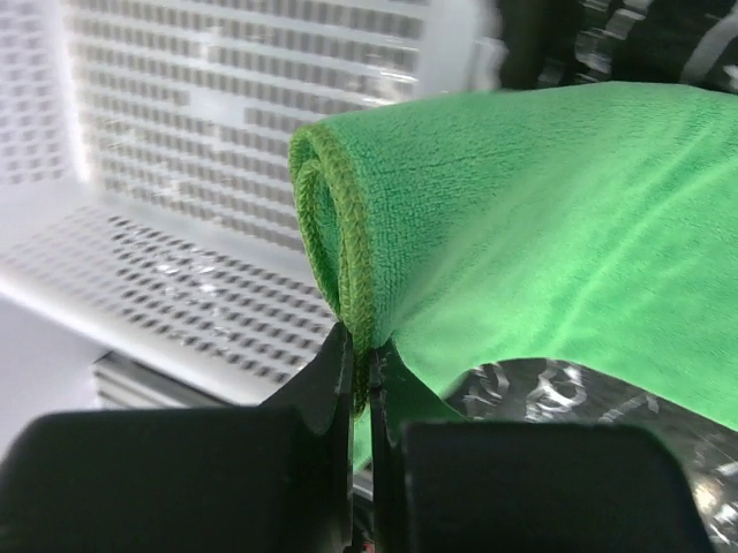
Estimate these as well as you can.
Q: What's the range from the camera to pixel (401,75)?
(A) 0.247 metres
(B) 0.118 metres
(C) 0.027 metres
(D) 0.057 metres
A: A
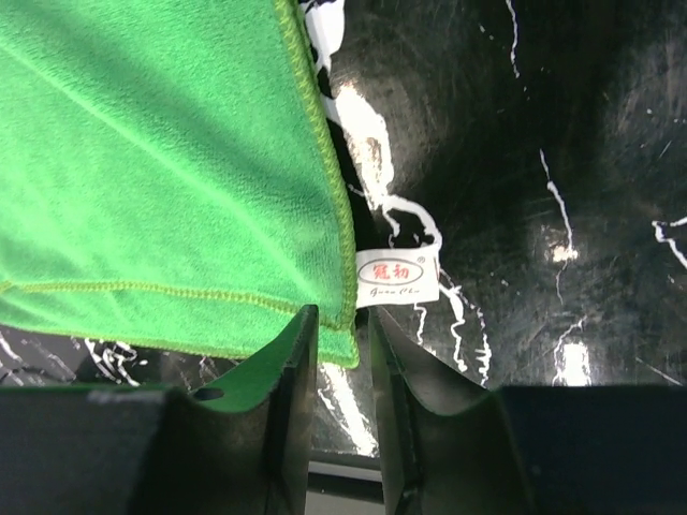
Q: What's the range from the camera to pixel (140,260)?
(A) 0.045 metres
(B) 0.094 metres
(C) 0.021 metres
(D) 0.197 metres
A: D
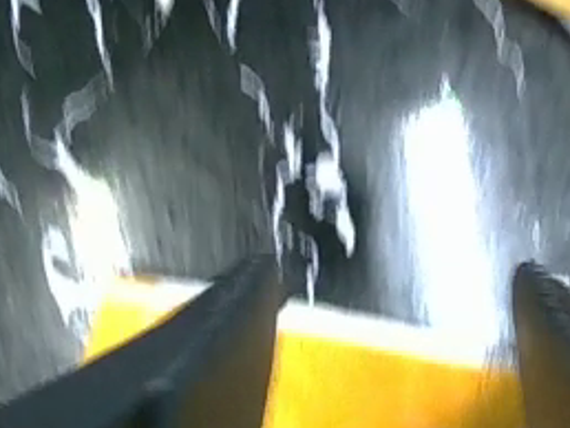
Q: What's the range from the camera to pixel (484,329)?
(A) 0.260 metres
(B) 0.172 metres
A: A
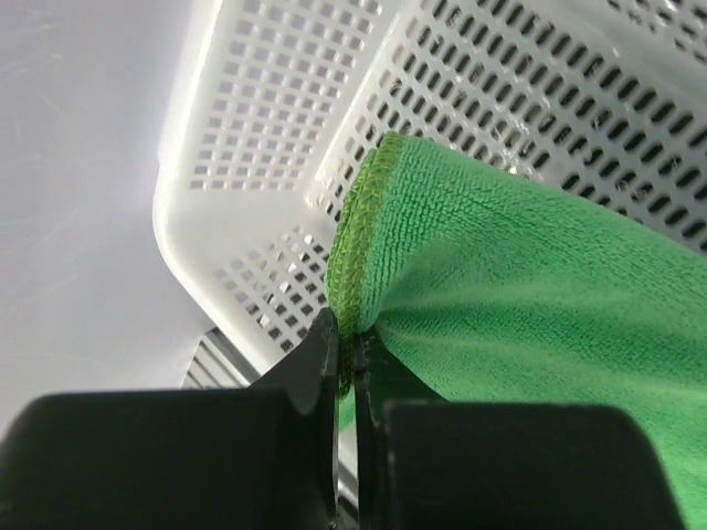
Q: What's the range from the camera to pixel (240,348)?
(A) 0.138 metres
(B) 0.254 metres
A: B
